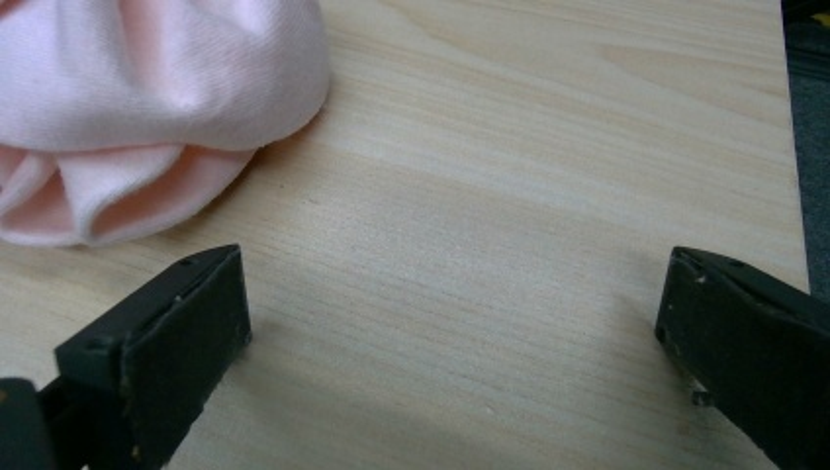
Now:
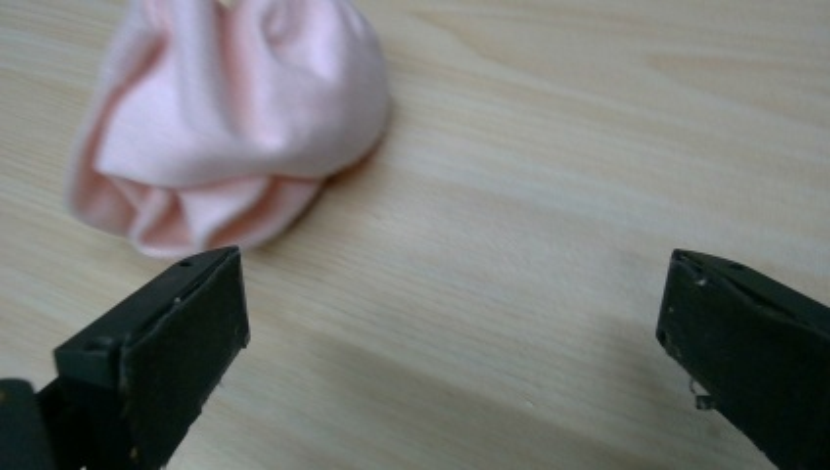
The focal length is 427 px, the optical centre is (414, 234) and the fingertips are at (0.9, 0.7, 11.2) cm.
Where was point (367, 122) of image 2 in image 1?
[304, 91]
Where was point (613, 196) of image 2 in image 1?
[570, 183]
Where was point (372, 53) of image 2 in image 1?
[311, 14]
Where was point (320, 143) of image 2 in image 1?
[246, 109]
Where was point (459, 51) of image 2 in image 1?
[407, 31]
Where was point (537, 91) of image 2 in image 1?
[489, 74]
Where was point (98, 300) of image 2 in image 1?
out of view
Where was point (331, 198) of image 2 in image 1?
[258, 180]
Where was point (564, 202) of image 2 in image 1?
[520, 188]
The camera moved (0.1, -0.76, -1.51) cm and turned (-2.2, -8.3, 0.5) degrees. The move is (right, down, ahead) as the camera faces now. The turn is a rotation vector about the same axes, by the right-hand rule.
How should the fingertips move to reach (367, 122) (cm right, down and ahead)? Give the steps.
Match in image 1: (304, 91)
Lens distortion: small
Corrected for the turn = (304, 91) rotated by (2.2, 8.3, -0.5) degrees = (366, 77)
Shift in y = 77 - 122 = -45 px
Pixels from centre = 77 - 234 = -157 px
Depth = (focal length · move down - pixels from centre · move ahead) / shift = (427 · (-0.76) - (-157) · (-1.51)) / (-45) = (-324.52 - 237.07) / (-45) = -561.59 / (-45) = 12.5 cm
Right of the camera = (x - centre x) · depth / focal length = (367 - 414) · 12.5 / 427 = -1.4 cm
Down from the camera = (y - centre y) · depth / focal length = (122 - 234) · 12.5 / 427 = -3.3 cm
Offset = (right, down, depth) - fingertips = (-1.4, -3.3, 12.5) - (0.9, 0.7, 11.2) = (-2.3, -4.0, 1.3) cm
Is that point where the fingertips would close? no
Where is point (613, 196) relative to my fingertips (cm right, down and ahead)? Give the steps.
Match in image 1: (570, 183)
Lens distortion: small
Corrected for the turn = (570, 183) rotated by (2.2, 8.3, -0.5) degrees = (645, 160)
Shift in y = 160 - 196 = -36 px
Pixels from centre = 160 - 234 = -74 px
Depth = (focal length · move down - pixels from centre · move ahead) / shift = (427 · (-0.76) - (-74) · (-1.51)) / (-36) = (-324.52 - 111.74) / (-36) = -436.26 / (-36) = 12.1 cm
Right of the camera = (x - centre x) · depth / focal length = (613 - 414) · 12.1 / 427 = 5.6 cm
Down from the camera = (y - centre y) · depth / focal length = (196 - 234) · 12.1 / 427 = -1.1 cm
Offset = (right, down, depth) - fingertips = (5.6, -1.1, 12.1) - (0.9, 0.7, 11.2) = (4.7, -1.8, 0.9) cm
Is that point where the fingertips would close? maybe
